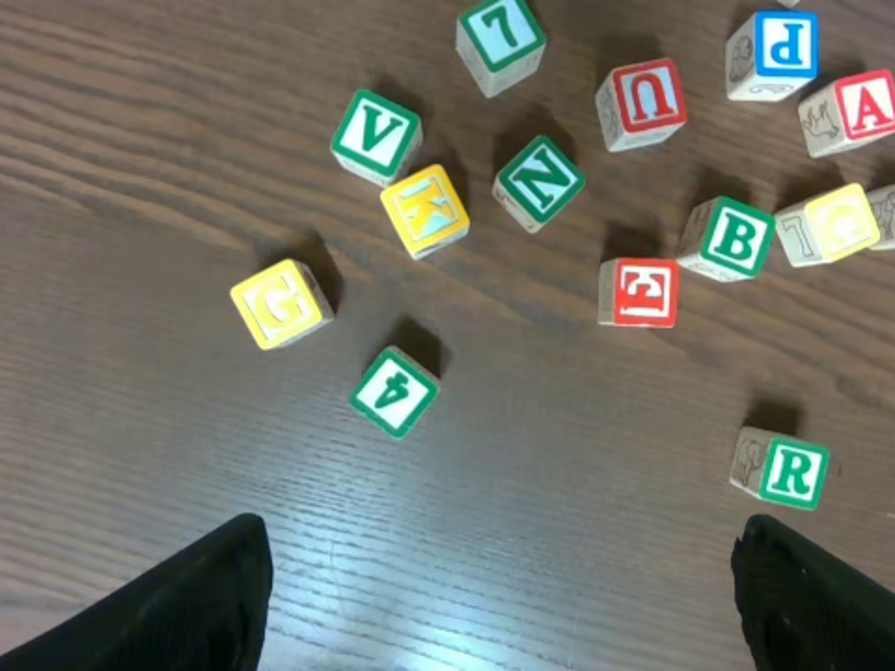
<question>Sideways distance, fingertips to the yellow-faced cube near 422,202 (centimetres)? Count left as positive.</question>
<answer>3.3</answer>
<question>Please estimate how far the small green-lettered wooden cube near 396,392 lies ahead of the gripper tips along its pointing axis. I need it in centimetres.</question>
<answer>15.6</answer>
<question>The small green-lettered wooden cube near 396,392 sideways from the fingers: how far (centimetres)? Use signs: + is left.</question>
<answer>4.4</answer>
<question>Give me the depth of the yellow-faced cube near 422,202. I need it in centimetres.</question>
<answer>26.3</answer>
